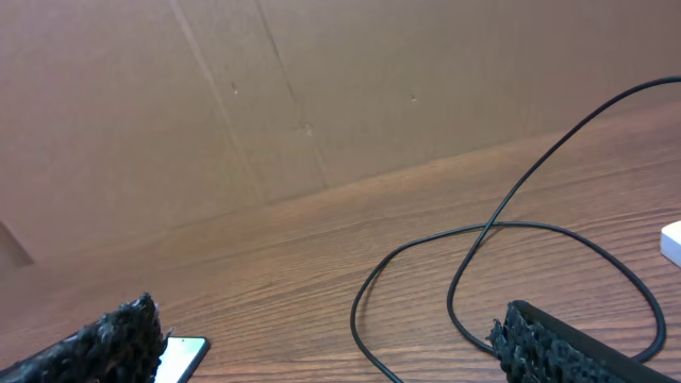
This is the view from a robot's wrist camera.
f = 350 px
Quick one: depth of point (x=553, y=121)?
54.1 centimetres
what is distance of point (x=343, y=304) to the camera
36.9 centimetres
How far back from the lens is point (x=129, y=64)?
61.6 centimetres
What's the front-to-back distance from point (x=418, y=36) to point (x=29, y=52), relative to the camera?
11.5 centimetres
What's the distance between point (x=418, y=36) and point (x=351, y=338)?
43.6 centimetres
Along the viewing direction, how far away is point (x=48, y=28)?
61.0 centimetres
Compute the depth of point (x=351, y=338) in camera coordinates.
32.6 centimetres
